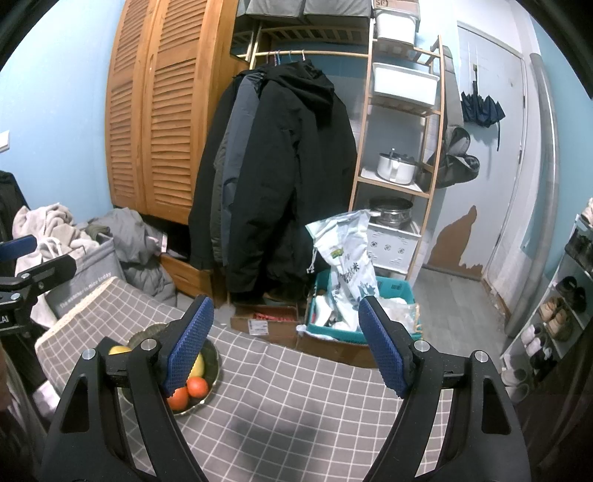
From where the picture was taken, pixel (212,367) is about 404 mm away.
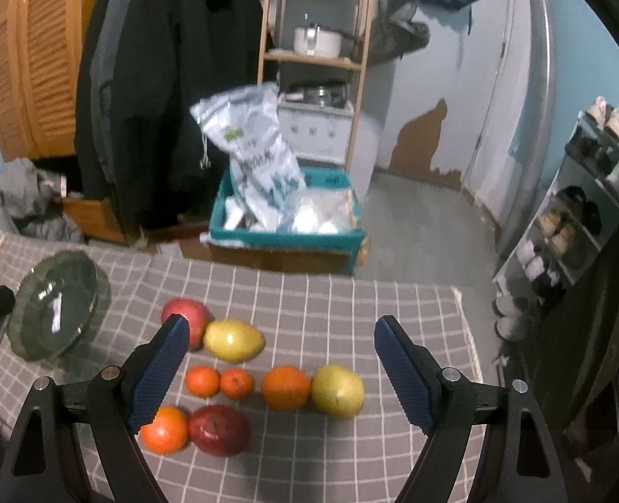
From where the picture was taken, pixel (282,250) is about 603 mm away.
